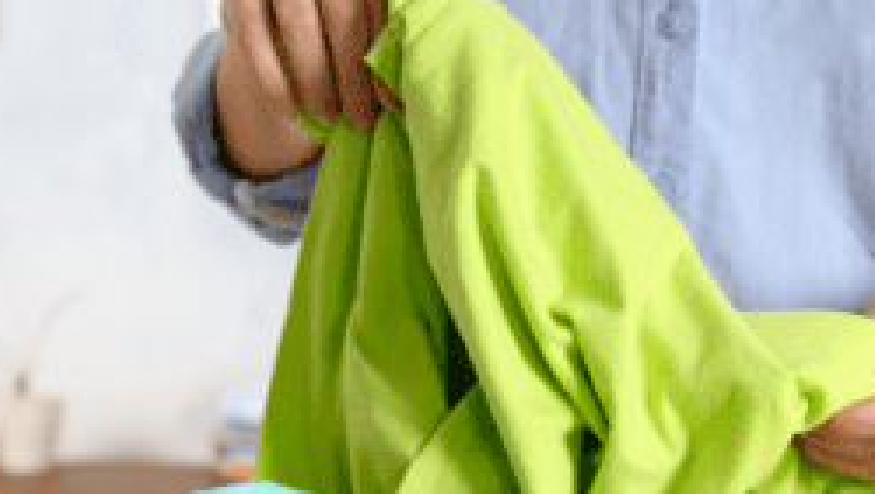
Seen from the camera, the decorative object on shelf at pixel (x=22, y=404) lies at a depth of 2.3 meters.
